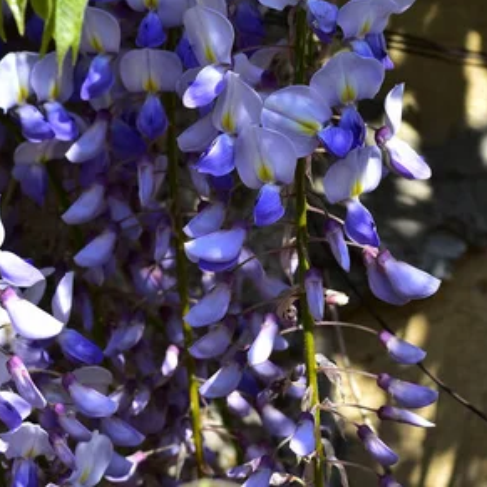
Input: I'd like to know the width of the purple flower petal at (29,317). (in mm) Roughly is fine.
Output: 11 mm.
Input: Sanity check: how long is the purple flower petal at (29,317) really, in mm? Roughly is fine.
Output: 23 mm.
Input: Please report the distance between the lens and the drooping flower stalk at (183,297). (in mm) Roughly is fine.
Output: 702 mm.
